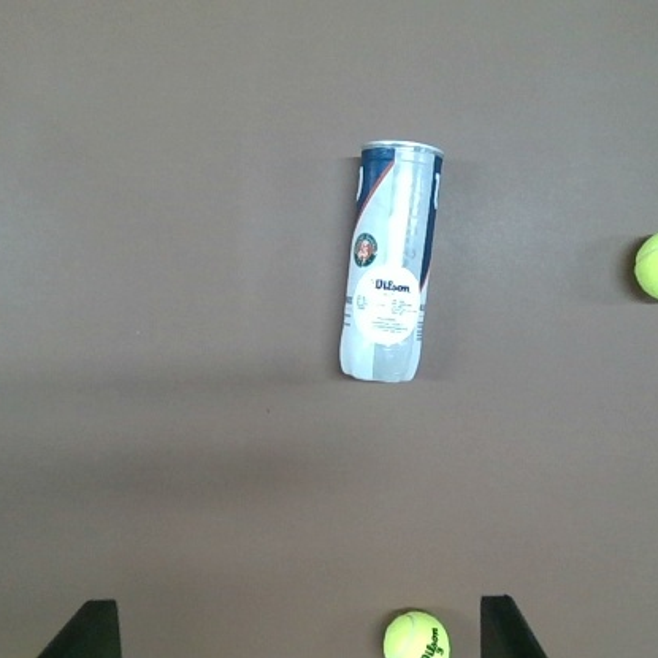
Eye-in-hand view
Is the gripper going to be short of the can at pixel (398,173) even after moving 0.2m in the direction it points? Yes or no? Yes
Tell me the up/down offset of the can relative to the end effector's line of sight in the wrist image. Up 0.197m
Exercise: find the lateral displacement from the fingertips to the can. Right 0.064m
